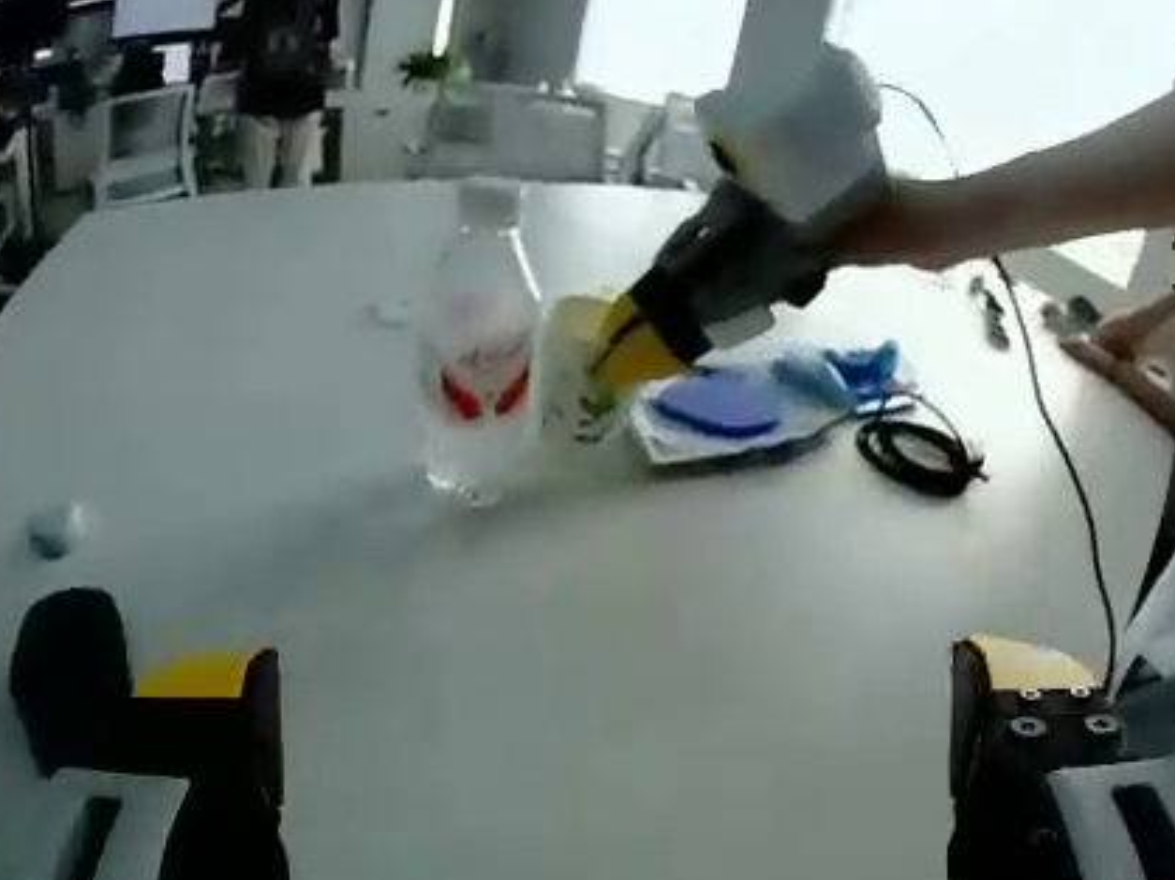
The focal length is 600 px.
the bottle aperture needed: 5cm
